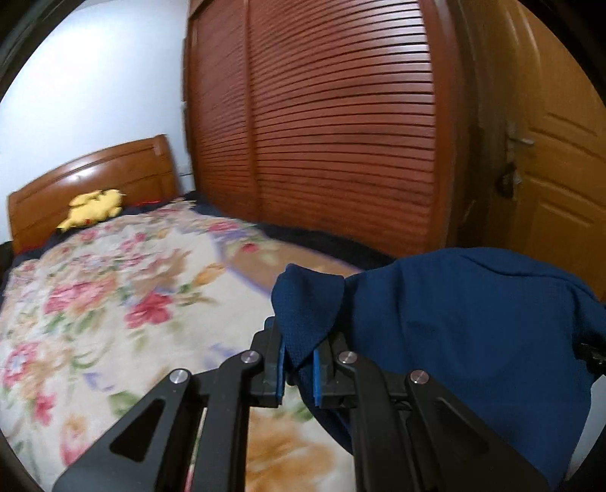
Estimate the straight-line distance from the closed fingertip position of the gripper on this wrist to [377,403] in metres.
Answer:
0.080

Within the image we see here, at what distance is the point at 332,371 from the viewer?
0.073 meters

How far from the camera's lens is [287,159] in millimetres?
707

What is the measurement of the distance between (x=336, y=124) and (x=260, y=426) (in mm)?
649

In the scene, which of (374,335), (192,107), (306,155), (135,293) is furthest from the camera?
(192,107)

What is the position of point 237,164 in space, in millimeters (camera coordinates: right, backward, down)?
(-280, -949, -380)

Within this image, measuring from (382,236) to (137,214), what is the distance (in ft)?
4.435

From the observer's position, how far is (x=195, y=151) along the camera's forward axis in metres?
1.261

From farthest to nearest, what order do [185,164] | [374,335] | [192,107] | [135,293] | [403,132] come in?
[185,164], [192,107], [135,293], [403,132], [374,335]

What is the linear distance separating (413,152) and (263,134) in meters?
0.532

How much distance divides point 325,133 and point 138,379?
2.297 ft

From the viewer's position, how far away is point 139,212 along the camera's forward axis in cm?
116.9

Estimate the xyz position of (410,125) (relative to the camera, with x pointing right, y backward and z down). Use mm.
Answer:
(236, -408, -272)

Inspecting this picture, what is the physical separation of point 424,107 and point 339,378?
512mm

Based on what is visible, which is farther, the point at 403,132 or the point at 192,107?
the point at 192,107

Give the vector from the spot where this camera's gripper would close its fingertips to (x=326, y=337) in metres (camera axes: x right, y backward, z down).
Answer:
(0.010, 0.041, 0.000)

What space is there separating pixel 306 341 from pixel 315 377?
17 mm

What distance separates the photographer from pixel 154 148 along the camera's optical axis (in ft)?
4.382

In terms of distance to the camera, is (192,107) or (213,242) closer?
(213,242)

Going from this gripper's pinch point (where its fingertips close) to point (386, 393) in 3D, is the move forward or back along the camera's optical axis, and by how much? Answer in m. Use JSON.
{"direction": "back", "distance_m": 0.072}

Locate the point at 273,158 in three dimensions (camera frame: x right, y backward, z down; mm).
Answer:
(-97, -756, -320)

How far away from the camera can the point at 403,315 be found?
138 millimetres

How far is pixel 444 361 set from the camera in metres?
0.112

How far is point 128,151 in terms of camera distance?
3.930 feet

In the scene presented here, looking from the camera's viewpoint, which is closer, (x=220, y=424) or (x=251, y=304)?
(x=220, y=424)

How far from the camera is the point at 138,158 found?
4.121 feet

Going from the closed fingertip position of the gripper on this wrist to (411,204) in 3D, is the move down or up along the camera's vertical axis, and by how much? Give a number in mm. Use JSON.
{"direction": "up", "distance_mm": 140}
